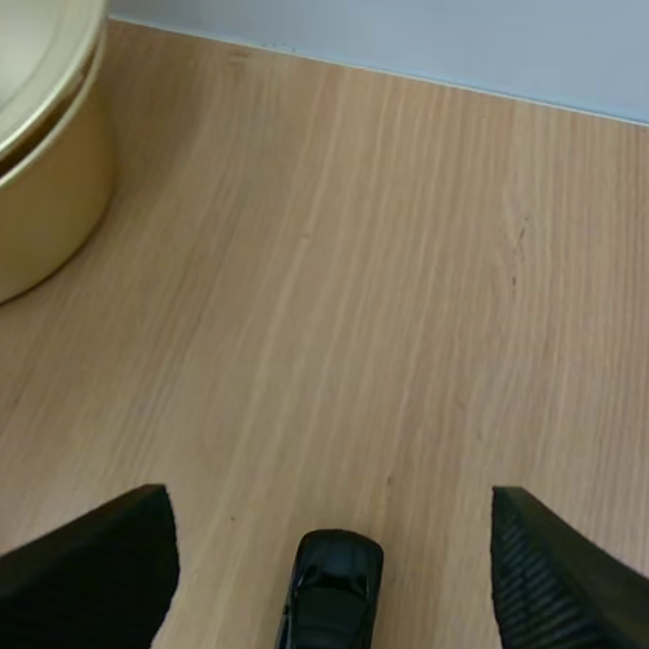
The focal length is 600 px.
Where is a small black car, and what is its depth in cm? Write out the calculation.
Location: (329, 612)
Opposite edges: (282, 618), (372, 636)
Apparent size = √((372 − 282)² + (636 − 618)²) = 92 px
Actual size ≈ 2.6 cm
Depth = focal length × actual size / apparent size = 600 × 2.6 / 92 = 17.0 cm
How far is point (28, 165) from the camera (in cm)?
17.0
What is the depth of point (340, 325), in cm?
23.1
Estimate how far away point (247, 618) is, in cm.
18.9
